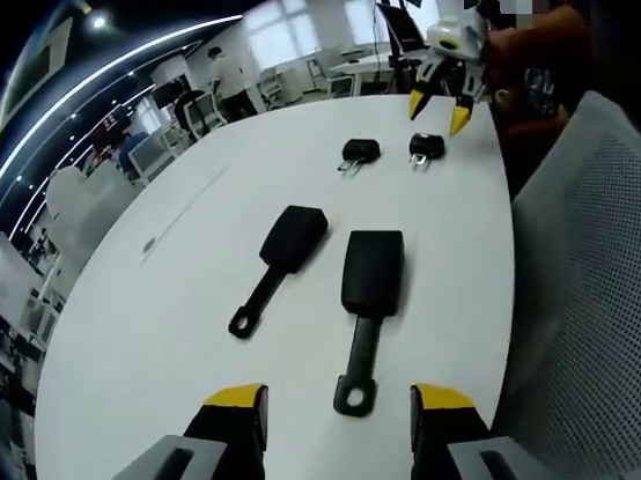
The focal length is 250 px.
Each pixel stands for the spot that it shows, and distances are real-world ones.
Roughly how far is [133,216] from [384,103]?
75.9cm

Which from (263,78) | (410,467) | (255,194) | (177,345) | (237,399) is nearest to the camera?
(237,399)

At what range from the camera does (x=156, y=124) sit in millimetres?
3059

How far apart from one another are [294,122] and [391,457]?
68.4 cm

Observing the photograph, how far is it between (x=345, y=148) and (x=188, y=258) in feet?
0.950

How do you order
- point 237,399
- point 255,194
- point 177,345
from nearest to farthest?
point 237,399 → point 177,345 → point 255,194

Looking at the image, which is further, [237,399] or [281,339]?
[281,339]

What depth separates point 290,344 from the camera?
0.197 meters

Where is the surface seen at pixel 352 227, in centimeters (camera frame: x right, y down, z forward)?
(3.5, -1.4, 27.0)

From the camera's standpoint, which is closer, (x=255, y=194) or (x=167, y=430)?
(x=167, y=430)

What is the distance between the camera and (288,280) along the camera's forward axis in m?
0.245

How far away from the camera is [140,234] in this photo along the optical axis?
45.9 cm

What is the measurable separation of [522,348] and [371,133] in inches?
16.36

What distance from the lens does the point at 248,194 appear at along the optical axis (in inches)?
15.34

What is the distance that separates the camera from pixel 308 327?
0.203 meters

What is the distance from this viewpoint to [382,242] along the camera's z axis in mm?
204

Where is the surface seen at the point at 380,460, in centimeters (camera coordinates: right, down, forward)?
(3.9, 15.0, 11.3)

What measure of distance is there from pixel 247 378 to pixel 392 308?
140mm

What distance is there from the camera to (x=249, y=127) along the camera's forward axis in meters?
0.705

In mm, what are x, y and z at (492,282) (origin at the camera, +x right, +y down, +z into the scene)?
(153, 34, 177)

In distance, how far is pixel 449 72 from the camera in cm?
27.1

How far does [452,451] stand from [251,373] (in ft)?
0.602

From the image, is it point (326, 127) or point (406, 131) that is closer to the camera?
point (406, 131)
